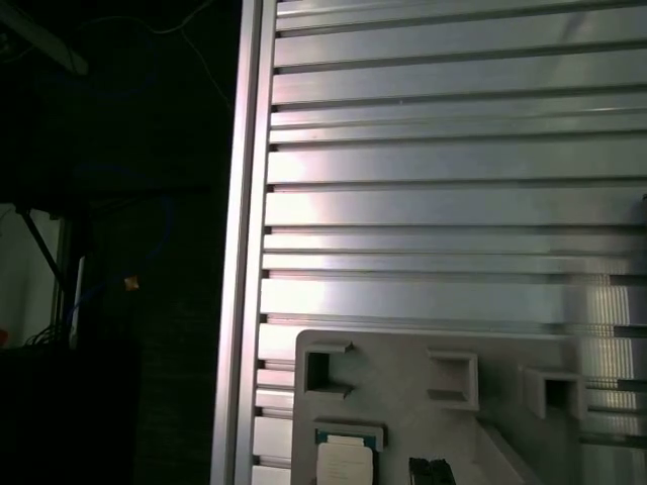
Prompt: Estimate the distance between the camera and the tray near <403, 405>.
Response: Around 31.9 cm

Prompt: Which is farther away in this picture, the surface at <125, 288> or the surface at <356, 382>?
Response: The surface at <125, 288>

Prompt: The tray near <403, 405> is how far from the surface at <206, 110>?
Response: Around 116.4 cm

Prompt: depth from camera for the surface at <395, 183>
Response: Around 34.0 cm

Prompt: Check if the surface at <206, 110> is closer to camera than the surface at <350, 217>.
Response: No

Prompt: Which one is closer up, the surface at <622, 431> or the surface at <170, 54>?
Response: The surface at <622, 431>

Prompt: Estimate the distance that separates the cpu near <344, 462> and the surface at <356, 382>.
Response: Around 6.1 cm

